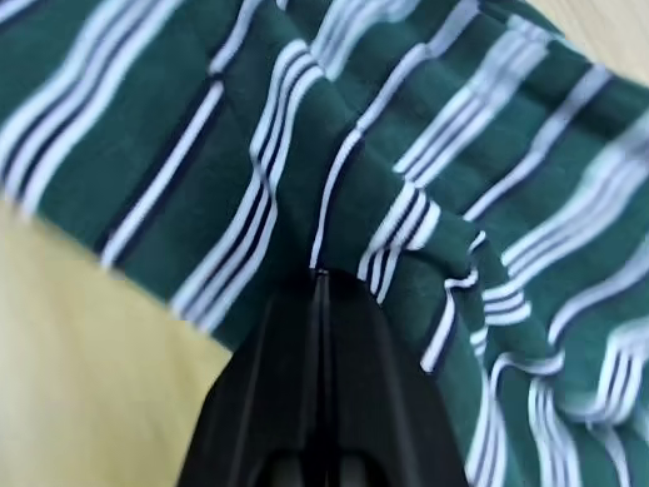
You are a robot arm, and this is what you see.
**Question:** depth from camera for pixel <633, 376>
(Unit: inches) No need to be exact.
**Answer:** 5 inches

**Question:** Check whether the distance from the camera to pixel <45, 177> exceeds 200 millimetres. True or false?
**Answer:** false

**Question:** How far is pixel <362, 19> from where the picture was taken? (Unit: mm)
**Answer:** 128 millimetres

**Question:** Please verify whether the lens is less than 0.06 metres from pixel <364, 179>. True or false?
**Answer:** false

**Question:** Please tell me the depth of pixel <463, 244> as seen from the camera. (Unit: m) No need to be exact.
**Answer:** 0.10 metres

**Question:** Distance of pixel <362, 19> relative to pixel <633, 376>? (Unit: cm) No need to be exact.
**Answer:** 16 centimetres

